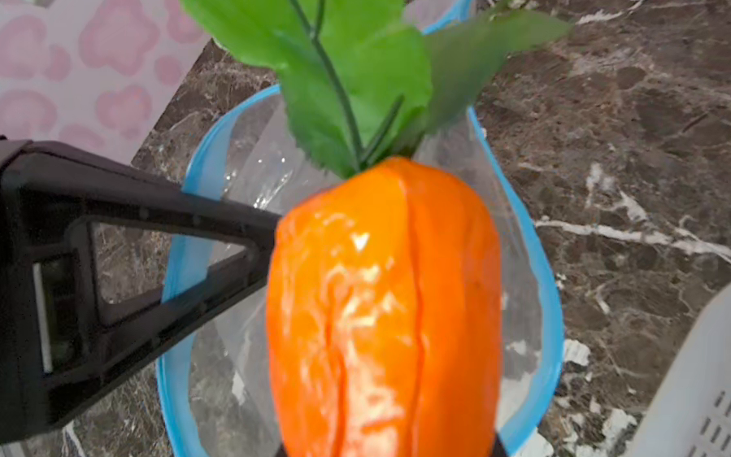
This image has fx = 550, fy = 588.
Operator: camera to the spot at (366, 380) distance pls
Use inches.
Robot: 3 inches
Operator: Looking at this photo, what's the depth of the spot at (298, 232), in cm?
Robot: 9 centimeters
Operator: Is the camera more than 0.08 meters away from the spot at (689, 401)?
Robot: Yes
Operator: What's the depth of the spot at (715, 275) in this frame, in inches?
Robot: 11 inches
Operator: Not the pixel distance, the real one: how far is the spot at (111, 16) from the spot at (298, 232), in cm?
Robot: 62 centimeters
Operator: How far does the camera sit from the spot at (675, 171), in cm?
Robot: 31 centimeters
